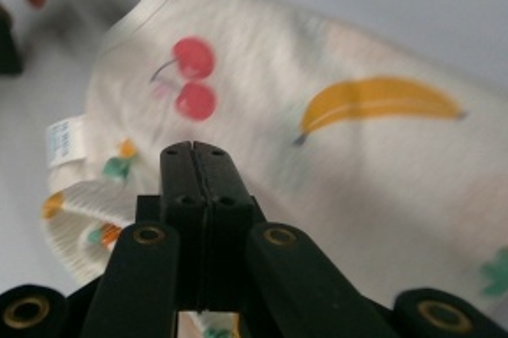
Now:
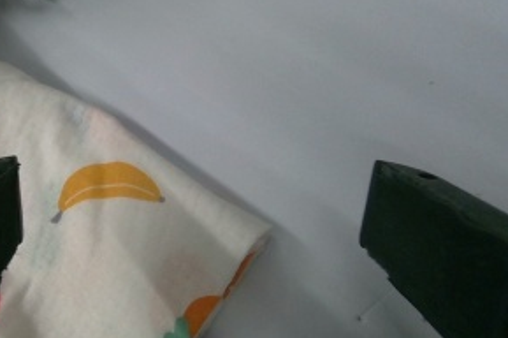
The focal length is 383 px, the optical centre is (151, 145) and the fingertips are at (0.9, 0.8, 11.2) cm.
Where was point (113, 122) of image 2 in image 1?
[361, 33]
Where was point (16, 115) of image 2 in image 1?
[243, 31]
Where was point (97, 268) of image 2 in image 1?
[363, 193]
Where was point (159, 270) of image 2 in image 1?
[461, 195]
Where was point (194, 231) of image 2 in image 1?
out of view
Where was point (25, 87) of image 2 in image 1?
out of view
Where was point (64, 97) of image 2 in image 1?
[294, 8]
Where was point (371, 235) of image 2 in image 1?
out of view
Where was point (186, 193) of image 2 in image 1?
[502, 107]
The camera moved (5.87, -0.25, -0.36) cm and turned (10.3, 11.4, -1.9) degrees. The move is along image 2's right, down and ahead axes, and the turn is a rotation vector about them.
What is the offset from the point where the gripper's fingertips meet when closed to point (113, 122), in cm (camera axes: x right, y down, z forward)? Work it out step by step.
In image 1: (361, 33)
Lens distortion: small
With the camera's turn undone = (361, 33) rotated by (-10.3, -11.4, 1.9) degrees = (268, 116)
Disparity in x = 268 − 113 = 155 px
Pixels from centre = 268 − 151 = 117 px
Depth = (focal length × move right − pixels from centre × move ahead) / disparity = (383 × 5.87 − 117 × (-0.36)) / 155 = (2248.21 − (-42.12)) / 155 = 2290.33 / 155 = 14.8 cm
Right of the camera = (x − centre x) × depth / focal length = (113 − 151) × 14.8 / 383 = -1.5 cm
Down from the camera = (y − centre y) × depth / focal length = (122 − 145) × 14.8 / 383 = -0.9 cm
Offset = (right, down, depth) − fingertips = (-1.5, -0.9, 14.8) − (0.9, 0.8, 11.2) = (-2.4, -1.7, 3.6) cm
Between the fingers? no
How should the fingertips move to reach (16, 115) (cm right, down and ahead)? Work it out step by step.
In image 1: (243, 31)
Lens distortion: small
With the camera's turn undone = (243, 31) rotated by (-10.3, -11.4, 1.9) degrees = (165, 107)
Disparity in x = 165 − 16 = 149 px
Pixels from centre = 165 − 151 = 14 px
Depth = (focal length × move right − pixels from centre × move ahead) / disparity = (383 × 5.87 − 14 × (-0.36)) / 149 = (2248.21 − (-5.04)) / 149 = 2253.25 / 149 = 15.1 cm
Right of the camera = (x − centre x) × depth / focal length = (16 − 151) × 15.1 / 383 = -5.3 cm
Down from the camera = (y − centre y) × depth / focal length = (115 − 145) × 15.1 / 383 = -1.2 cm
Offset = (right, down, depth) − fingertips = (-5.3, -1.2, 15.1) − (0.9, 0.8, 11.2) = (-6.2, -2.0, 3.9) cm
Between the fingers? no
